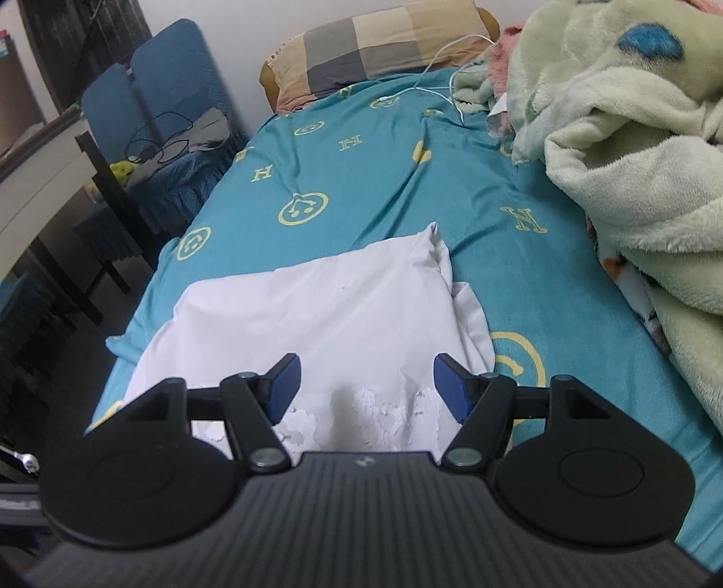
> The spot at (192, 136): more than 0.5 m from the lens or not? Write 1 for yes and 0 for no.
1
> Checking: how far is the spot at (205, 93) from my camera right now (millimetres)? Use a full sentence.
Measured from the camera, the spot at (205, 93) is 1092 mm away.
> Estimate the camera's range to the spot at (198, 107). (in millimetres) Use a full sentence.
The estimated depth of the spot at (198, 107) from the camera is 1116 mm.
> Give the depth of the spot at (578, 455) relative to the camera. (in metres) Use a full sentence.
Seen from the camera, the spot at (578, 455) lies at a depth of 0.050 m.
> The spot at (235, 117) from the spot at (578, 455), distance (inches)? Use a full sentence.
The segment joining the spot at (235, 117) and the spot at (578, 455) has a length of 59.3 in.
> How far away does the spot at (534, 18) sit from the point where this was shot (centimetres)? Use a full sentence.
Looking through the camera, the spot at (534, 18) is about 26.0 cm away.
